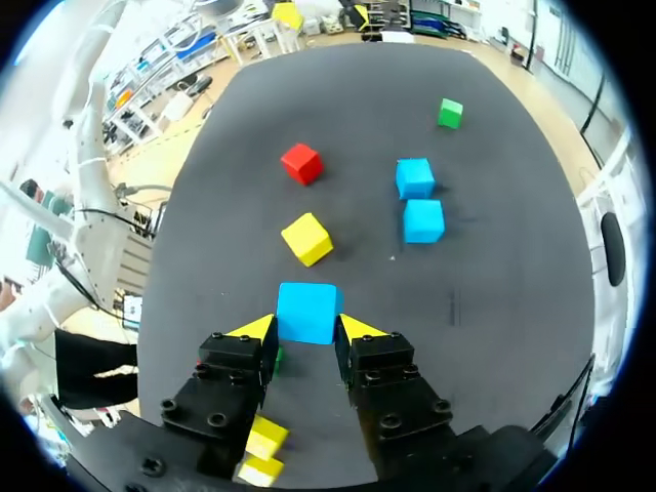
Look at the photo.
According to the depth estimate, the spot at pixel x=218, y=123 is 340 millimeters from the camera.
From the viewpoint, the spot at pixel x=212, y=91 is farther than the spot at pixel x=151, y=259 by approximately 1881 millimeters.
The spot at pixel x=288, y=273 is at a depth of 203 millimeters.
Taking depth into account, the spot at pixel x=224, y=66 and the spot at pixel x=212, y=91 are 1116 millimeters apart.
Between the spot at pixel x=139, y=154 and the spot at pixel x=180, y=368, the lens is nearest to the spot at pixel x=180, y=368.
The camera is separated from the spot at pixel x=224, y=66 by 2574 millimeters.
